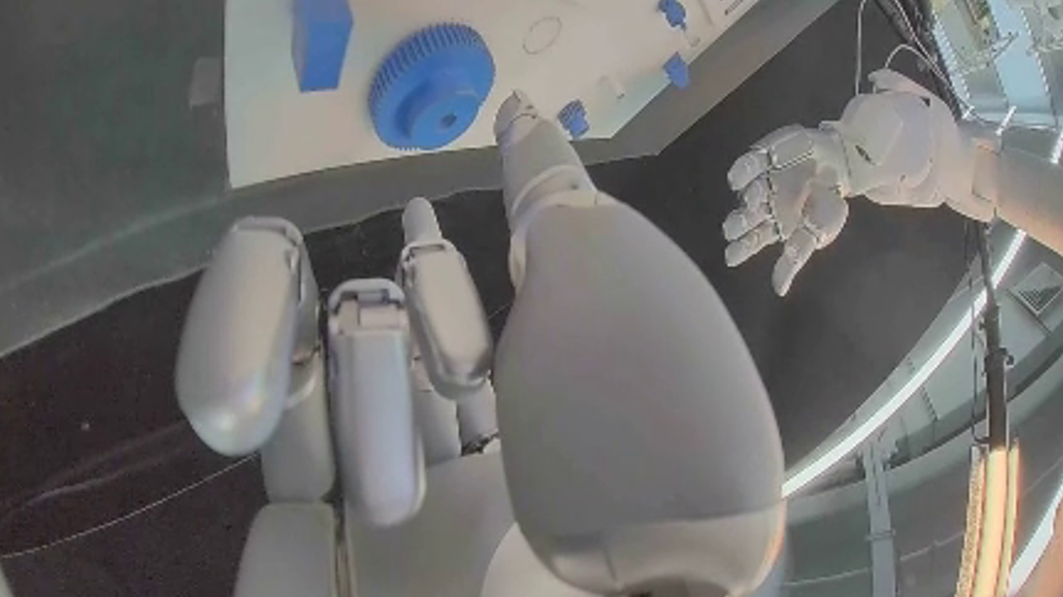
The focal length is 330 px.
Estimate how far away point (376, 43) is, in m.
0.112
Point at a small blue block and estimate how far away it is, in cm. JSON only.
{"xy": [321, 23], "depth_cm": 6.8}
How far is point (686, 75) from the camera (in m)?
0.278
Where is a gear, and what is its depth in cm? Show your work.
Pixel: (430, 85)
Edge pixels: (380, 138), (481, 37)
Apparent size = √((481 − 380)² + (138 − 37)²) = 143 px
Real size ≈ 5.8 cm
Distance = focal length × real size / apparent size = 330 × 5.8 / 143 = 13.4 cm
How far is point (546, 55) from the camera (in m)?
0.183
